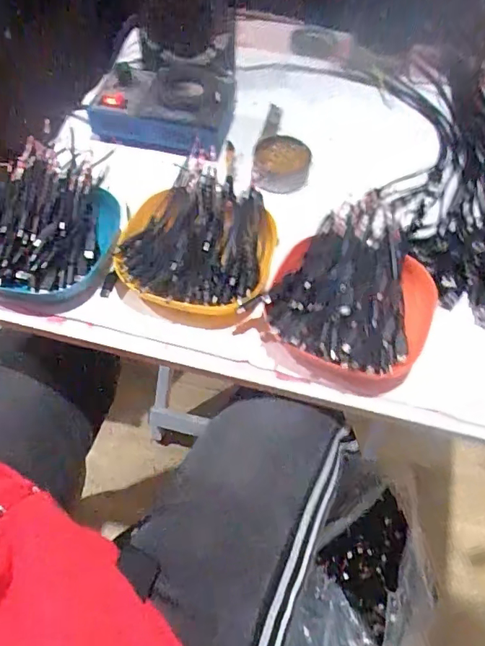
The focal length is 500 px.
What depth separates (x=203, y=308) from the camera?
1.404ft

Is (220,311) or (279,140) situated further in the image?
(279,140)

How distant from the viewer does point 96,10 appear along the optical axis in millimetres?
534

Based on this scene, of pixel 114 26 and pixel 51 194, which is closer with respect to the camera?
pixel 51 194

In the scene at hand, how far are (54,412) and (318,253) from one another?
0.327m

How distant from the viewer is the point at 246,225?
0.475m

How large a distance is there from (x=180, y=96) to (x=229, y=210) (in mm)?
186

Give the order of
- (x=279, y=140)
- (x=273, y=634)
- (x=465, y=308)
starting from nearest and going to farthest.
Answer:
(x=273, y=634) → (x=465, y=308) → (x=279, y=140)

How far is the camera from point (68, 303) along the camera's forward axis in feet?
1.462

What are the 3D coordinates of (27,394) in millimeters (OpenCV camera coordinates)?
(-225, 75, 526)

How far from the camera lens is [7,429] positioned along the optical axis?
21.01 inches

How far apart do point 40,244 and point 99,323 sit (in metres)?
0.089

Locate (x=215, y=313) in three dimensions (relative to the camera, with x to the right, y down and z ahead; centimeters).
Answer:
(-2.3, -0.8, 43.3)

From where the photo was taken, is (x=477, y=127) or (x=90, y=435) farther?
(x=477, y=127)

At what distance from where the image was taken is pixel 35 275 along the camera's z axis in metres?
0.437

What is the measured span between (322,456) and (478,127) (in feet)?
1.510

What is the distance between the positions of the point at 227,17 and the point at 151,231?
31.1cm

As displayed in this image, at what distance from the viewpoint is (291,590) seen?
15.58 inches

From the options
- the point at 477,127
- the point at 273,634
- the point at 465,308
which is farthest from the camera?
the point at 477,127

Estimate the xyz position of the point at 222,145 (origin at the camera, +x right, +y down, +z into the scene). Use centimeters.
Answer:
(-2.2, -19.9, 56.3)

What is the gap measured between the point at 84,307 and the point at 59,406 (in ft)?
0.482

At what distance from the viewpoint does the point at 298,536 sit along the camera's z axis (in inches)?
15.65

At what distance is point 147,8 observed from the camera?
50.9cm
